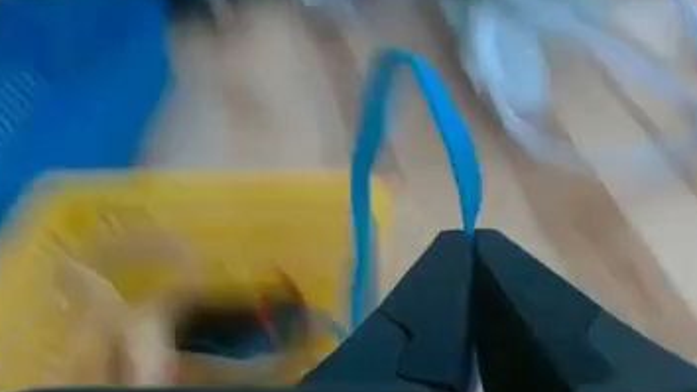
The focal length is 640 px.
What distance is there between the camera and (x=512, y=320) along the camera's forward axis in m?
0.08

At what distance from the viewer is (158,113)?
0.39 meters

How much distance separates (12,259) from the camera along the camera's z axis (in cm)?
26.5

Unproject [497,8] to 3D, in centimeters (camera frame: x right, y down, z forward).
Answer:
(7.5, -9.4, 30.8)

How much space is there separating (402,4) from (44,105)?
234mm

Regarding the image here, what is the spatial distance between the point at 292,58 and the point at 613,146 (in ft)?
0.67

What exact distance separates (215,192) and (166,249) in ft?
0.13

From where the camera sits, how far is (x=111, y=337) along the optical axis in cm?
27.8

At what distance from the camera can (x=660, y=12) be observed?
1.213ft

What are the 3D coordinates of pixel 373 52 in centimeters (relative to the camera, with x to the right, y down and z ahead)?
(1.6, -9.0, 39.4)

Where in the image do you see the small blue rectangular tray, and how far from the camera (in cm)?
(16, 123), 40.3 cm

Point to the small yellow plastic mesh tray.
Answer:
[119,286]

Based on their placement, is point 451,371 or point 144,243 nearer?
point 451,371

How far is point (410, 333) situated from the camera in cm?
6.9

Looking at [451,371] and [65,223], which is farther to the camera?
[65,223]

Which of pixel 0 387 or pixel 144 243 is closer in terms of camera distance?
pixel 0 387

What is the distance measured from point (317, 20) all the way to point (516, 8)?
0.15m

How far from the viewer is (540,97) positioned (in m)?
0.32

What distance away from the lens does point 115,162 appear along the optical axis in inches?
13.64
